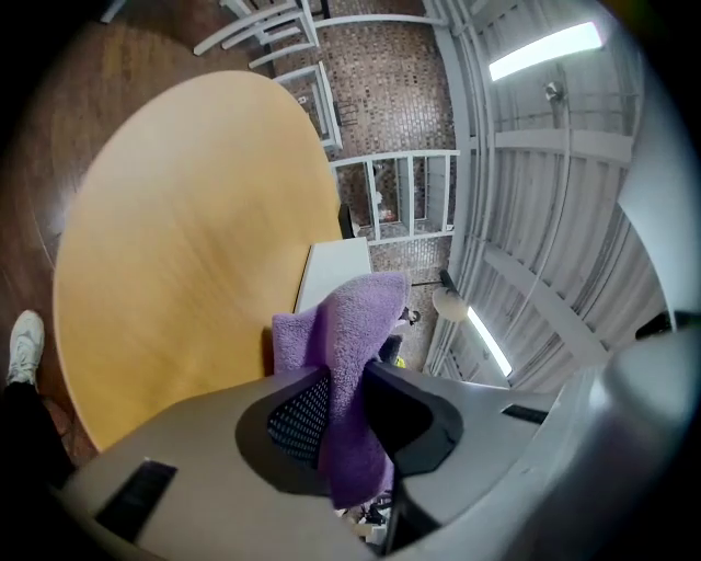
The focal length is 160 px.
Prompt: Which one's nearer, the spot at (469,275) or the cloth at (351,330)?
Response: the cloth at (351,330)

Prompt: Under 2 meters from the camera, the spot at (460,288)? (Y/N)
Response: N

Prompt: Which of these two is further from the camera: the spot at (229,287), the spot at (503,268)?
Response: the spot at (503,268)

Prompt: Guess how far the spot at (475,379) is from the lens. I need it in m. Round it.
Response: roughly 2.7 meters

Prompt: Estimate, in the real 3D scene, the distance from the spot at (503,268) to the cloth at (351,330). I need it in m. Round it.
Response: roughly 2.6 meters

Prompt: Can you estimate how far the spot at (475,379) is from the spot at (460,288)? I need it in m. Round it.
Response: roughly 2.1 meters

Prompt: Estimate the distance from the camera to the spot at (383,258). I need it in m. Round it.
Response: roughly 2.7 meters

